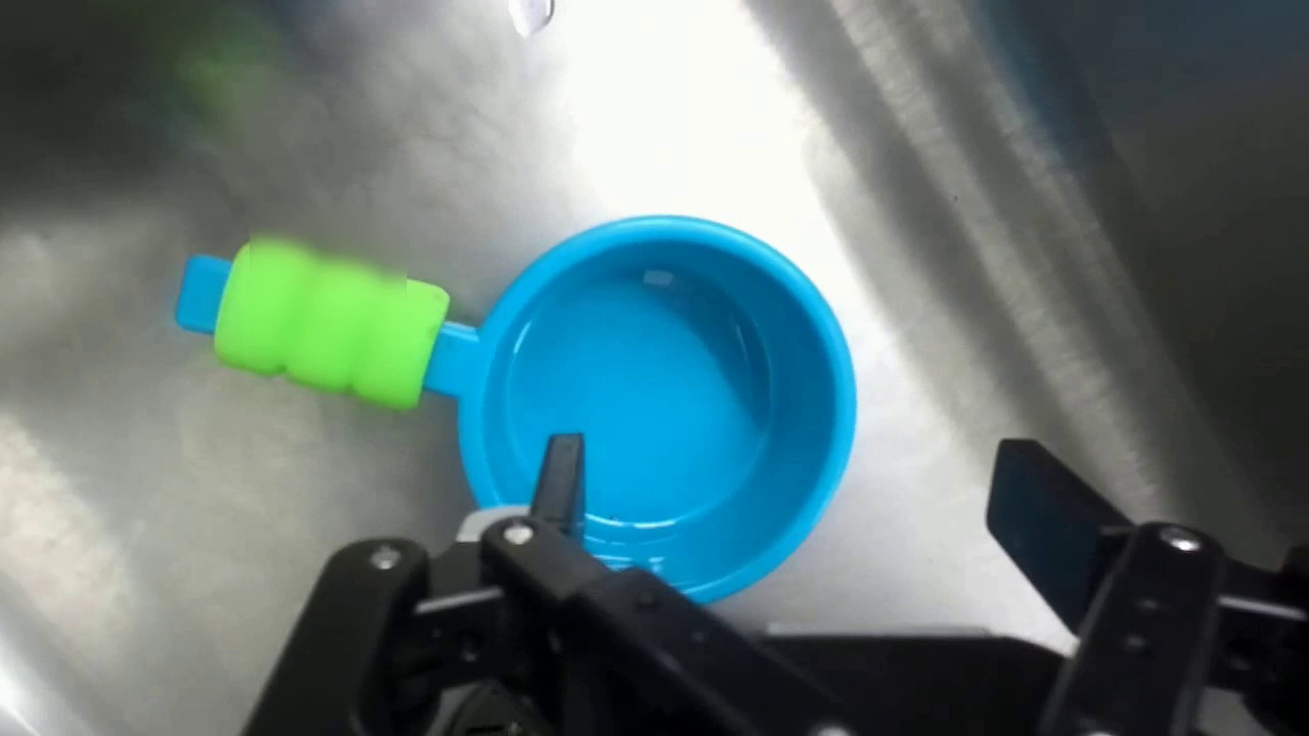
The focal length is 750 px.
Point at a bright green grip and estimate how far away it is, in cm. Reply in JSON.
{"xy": [327, 327], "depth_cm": 18.9}
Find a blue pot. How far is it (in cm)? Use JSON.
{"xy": [655, 388], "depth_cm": 24.7}
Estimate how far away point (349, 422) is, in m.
0.241
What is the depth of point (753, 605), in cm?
27.2
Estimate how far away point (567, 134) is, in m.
0.239
